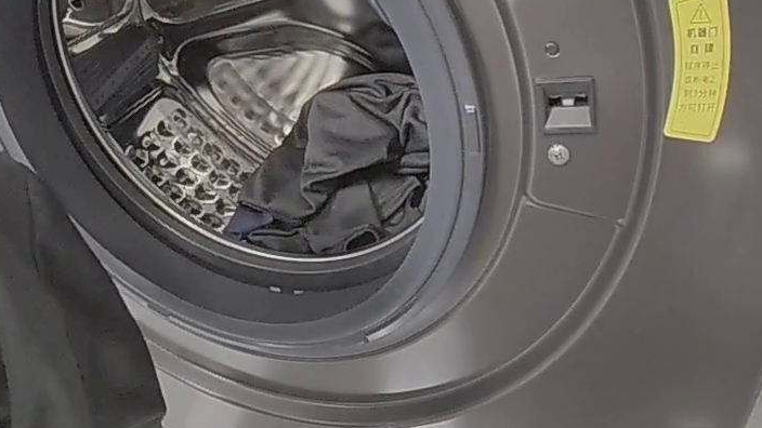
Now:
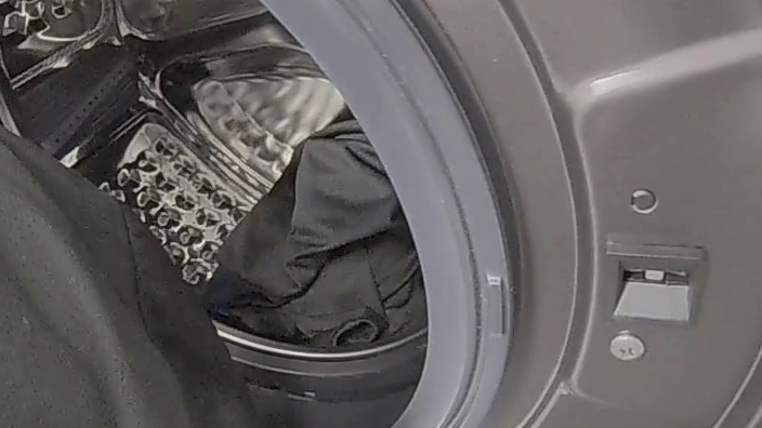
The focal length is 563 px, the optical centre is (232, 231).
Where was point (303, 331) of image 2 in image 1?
[315, 246]
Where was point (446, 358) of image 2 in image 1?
[443, 181]
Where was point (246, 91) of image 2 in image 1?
[251, 69]
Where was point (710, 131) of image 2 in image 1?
[582, 1]
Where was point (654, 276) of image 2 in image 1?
[567, 102]
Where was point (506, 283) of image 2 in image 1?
[477, 111]
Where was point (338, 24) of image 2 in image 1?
out of view
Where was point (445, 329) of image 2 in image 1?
[441, 156]
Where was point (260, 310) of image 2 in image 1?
[278, 234]
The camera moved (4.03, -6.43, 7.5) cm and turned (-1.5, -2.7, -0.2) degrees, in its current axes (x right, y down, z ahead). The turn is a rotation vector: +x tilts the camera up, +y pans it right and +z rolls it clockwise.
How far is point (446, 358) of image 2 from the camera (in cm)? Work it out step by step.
In image 1: (443, 181)
Lens distortion: too large to triangulate
Depth by eye ≈ 15.5 cm
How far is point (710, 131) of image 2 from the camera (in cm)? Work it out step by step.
In image 1: (582, 1)
Lens distortion: too large to triangulate
Depth by eye ≈ 8.3 cm
